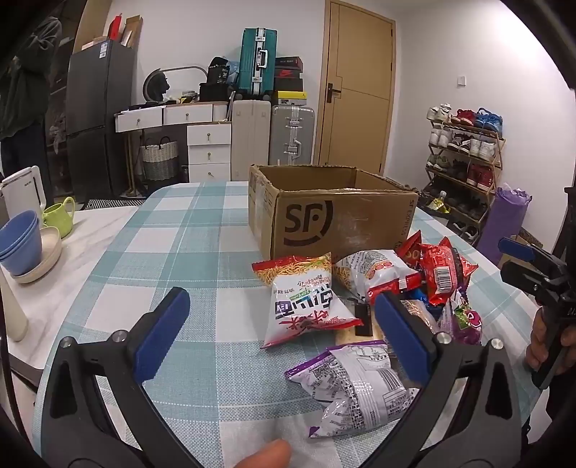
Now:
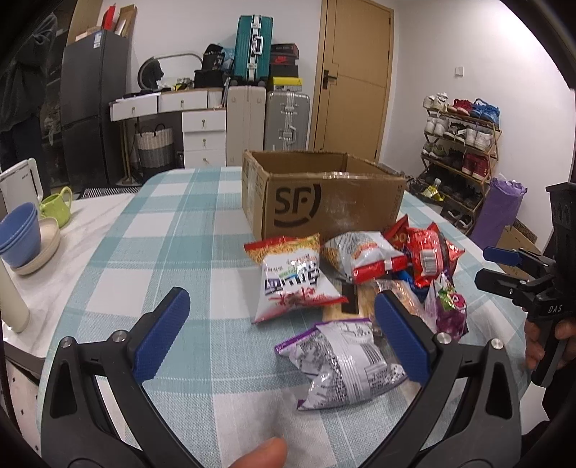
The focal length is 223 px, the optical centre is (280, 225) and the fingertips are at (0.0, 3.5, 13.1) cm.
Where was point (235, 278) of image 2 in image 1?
[242, 298]
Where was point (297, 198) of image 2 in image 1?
[308, 215]
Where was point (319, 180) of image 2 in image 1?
[331, 197]
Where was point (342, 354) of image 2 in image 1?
[358, 379]
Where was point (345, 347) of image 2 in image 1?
[361, 373]
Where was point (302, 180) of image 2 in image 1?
[313, 197]
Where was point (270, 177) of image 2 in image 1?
[280, 194]
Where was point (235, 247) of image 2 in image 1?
[243, 266]
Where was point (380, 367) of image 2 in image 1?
[398, 393]
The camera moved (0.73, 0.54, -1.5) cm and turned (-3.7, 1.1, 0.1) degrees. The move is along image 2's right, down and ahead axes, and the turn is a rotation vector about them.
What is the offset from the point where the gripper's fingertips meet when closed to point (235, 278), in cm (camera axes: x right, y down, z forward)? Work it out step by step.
Same point in image 1: (242, 298)
Lens distortion: small
With the camera's turn undone = (242, 298) rotated by (3.7, -1.1, -0.1) degrees = (238, 283)
Disparity in y = 283 - 278 = 5 px, too small to triangulate
Estimated depth ~ 31.0 cm
Right of the camera ~ -6.5 cm
Down from the camera ~ 7.6 cm
From the fingertips = (right, down, depth) - fingertips = (-6.5, 7.6, 31.0) - (0.0, 3.5, 13.1) = (-6.5, 4.1, 17.9) cm
If I closed now, would that point be between the fingertips? no
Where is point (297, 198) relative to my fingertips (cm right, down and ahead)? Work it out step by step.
Same point in image 1: (308, 215)
Lens distortion: small
With the camera's turn undone = (308, 215) rotated by (3.7, -1.1, -0.1) degrees = (304, 201)
Disparity in x = 304 - 297 = 7 px, too small to triangulate
Estimated depth ~ 29.2 cm
Right of the camera = (x - centre x) * depth / focal length = (297 - 280) * 29.2 / 223 = 2.2 cm
Down from the camera = (y - centre y) * depth / focal length = (198 - 225) * 29.2 / 223 = -3.5 cm
From the fingertips = (right, down, depth) - fingertips = (2.2, -3.5, 29.2) - (0.0, 3.5, 13.1) = (2.2, -7.0, 16.1) cm
If I closed now, would that point be between the fingertips? no
